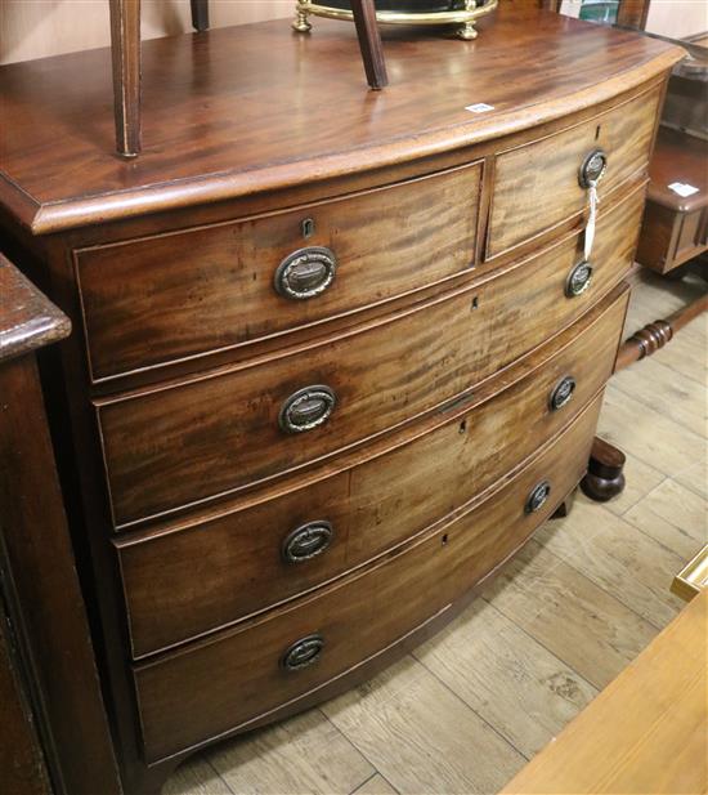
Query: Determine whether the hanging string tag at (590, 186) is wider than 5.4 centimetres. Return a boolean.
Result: False
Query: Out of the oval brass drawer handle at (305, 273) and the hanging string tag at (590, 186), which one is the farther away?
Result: The hanging string tag
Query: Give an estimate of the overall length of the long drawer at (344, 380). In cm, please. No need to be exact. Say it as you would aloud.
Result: Eighty-four centimetres
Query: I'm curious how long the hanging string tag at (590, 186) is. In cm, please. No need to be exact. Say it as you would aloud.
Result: Eighteen centimetres
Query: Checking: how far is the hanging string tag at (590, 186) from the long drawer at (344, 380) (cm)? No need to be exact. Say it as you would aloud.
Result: Fifty-six centimetres
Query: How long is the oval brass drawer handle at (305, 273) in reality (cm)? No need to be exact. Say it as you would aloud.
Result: Nine centimetres
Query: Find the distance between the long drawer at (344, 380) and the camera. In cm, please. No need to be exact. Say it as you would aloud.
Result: Two hundred five centimetres
